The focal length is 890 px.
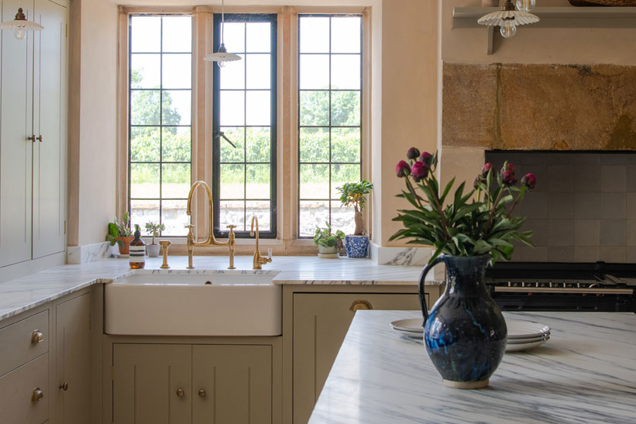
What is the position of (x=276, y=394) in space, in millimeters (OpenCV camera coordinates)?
(-179, 825, 4141)

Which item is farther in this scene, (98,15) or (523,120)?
(98,15)

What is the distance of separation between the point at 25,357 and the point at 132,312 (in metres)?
0.73

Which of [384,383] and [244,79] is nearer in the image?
[384,383]

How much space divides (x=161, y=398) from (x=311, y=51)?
214cm

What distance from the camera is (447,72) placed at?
4.15 meters

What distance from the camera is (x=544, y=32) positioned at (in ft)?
13.4

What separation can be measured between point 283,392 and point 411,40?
1.88 m

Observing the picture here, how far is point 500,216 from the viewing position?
218 centimetres

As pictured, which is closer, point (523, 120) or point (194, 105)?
point (523, 120)

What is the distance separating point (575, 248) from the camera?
14.7 ft

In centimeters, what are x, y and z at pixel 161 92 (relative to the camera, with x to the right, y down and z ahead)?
(-90, -70, 525)

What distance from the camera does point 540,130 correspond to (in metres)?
4.12

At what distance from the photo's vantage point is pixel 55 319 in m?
3.76

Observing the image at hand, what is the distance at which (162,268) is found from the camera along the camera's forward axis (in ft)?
14.7

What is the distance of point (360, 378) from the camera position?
7.43ft

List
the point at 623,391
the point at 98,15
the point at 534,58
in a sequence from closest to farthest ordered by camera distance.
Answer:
the point at 623,391, the point at 534,58, the point at 98,15

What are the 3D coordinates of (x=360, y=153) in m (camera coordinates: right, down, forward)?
(0.25, -0.34, 5.14)

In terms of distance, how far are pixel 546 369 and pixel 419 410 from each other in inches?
20.8

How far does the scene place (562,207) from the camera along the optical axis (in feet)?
14.7

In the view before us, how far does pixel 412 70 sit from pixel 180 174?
1.53 metres

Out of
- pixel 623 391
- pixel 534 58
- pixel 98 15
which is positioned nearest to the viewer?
pixel 623 391

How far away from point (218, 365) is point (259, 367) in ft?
0.60
